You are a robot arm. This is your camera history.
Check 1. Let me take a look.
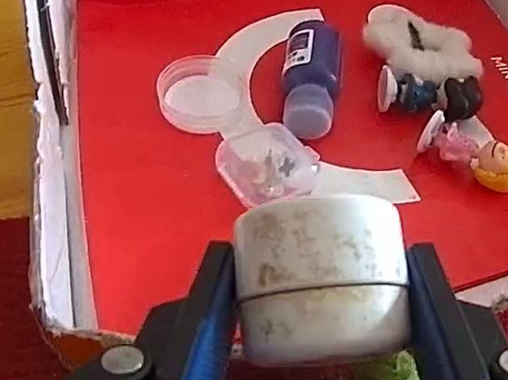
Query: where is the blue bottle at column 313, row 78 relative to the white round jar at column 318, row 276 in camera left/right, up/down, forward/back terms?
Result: 0.2 cm left, 4.6 cm up, 14.4 cm forward
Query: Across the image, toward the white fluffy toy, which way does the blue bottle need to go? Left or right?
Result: Right
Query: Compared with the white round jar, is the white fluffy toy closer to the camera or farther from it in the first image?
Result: Farther
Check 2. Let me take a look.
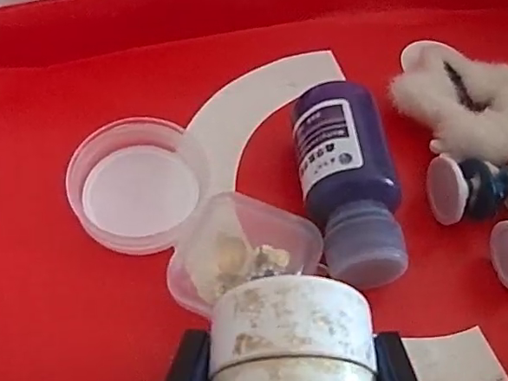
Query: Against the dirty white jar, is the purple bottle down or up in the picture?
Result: Up
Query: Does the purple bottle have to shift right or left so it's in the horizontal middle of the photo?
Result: Left
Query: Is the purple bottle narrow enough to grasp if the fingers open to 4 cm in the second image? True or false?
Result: True
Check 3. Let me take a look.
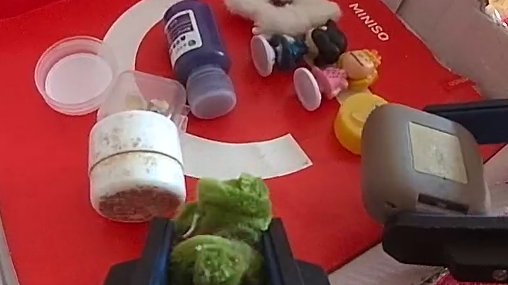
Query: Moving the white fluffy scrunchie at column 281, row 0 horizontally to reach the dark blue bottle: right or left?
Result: Left
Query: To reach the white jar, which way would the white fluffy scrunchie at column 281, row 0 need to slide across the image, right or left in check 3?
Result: Left
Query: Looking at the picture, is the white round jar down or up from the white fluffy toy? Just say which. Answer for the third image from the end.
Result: Down
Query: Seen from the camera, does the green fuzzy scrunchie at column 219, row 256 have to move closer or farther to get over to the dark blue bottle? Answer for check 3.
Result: Farther
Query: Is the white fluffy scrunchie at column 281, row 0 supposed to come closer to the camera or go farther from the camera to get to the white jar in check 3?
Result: Closer
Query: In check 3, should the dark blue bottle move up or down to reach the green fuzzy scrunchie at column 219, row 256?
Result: Down
